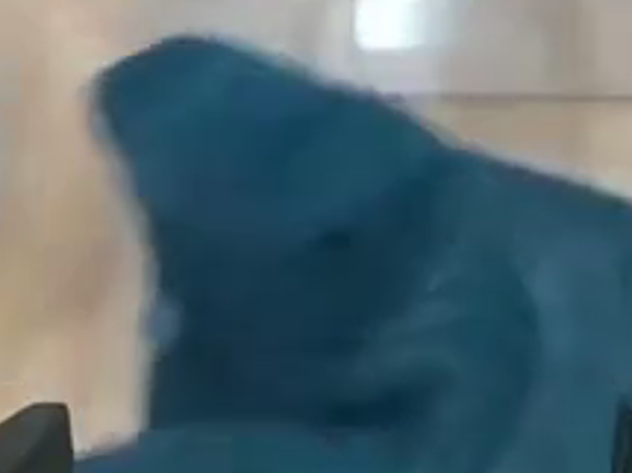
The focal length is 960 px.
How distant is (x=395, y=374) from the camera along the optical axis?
230 millimetres

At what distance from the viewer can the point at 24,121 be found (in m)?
0.338

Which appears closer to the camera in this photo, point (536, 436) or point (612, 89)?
point (536, 436)

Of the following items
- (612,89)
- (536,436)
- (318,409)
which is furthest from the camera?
(612,89)

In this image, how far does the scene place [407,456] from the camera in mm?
218

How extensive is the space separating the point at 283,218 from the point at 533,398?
7.5 centimetres

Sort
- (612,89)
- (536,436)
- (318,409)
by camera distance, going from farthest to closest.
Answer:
(612,89)
(318,409)
(536,436)

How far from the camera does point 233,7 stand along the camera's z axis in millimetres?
340

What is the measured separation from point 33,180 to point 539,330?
18.9 cm

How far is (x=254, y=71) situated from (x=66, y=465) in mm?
148

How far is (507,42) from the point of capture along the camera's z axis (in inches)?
12.58

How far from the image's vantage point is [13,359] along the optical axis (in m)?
0.311

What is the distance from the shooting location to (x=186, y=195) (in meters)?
0.250

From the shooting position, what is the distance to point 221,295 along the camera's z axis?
271mm

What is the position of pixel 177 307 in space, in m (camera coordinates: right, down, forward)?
(-0.042, 0.021, 0.283)

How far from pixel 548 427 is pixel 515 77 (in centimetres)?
13.4

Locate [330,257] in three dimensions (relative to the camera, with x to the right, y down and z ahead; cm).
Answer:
(0.3, 0.5, 24.8)

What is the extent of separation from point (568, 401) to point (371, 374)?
0.047 metres

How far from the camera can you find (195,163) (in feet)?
0.799

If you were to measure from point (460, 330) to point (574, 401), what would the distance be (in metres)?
0.032

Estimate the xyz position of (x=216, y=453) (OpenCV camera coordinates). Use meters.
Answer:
(-0.024, 0.052, 0.223)

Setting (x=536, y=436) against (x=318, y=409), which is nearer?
(x=536, y=436)
